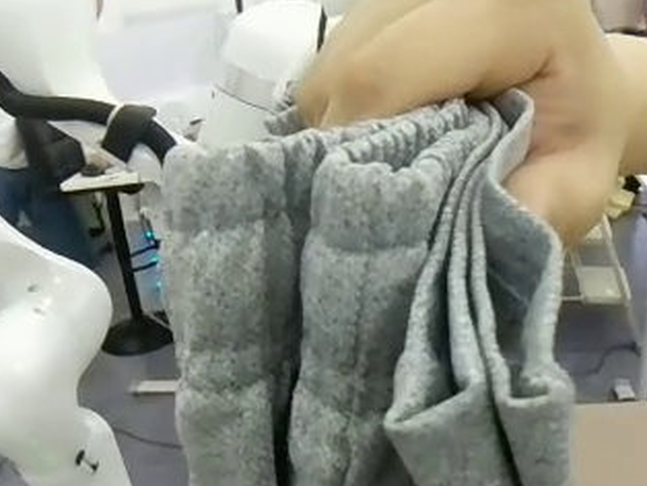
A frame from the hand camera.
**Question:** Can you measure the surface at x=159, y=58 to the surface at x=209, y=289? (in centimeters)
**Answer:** 261.0 centimeters.

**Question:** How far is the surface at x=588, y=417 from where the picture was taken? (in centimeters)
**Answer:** 82.0 centimeters.

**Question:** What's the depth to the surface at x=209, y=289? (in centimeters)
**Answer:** 12.1 centimeters.

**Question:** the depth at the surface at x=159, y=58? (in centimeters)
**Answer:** 257.9 centimeters.

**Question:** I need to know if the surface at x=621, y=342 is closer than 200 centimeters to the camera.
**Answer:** No.

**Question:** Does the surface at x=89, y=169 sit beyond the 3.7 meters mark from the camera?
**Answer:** No.

